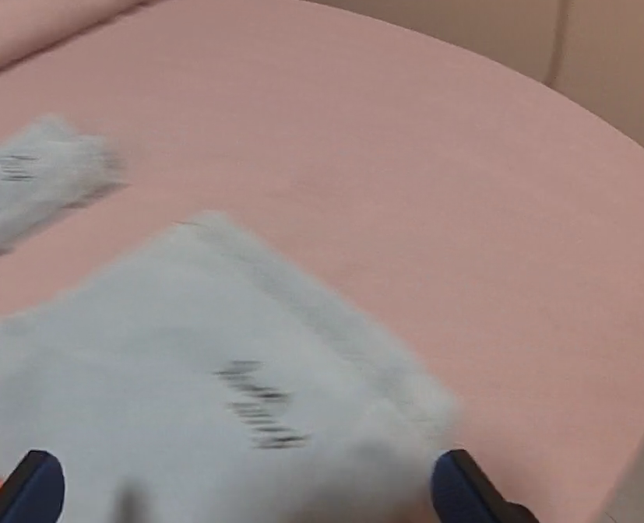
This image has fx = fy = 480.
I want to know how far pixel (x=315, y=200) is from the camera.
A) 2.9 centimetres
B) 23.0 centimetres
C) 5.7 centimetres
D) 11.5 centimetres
B

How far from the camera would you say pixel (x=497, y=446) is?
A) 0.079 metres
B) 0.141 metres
B

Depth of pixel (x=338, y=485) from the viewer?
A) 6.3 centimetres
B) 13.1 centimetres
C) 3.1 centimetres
B

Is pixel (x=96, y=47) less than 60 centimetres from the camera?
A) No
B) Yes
B

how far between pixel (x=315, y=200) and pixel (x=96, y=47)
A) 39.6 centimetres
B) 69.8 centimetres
A

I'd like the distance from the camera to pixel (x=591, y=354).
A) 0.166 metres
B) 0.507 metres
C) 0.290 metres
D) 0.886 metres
A

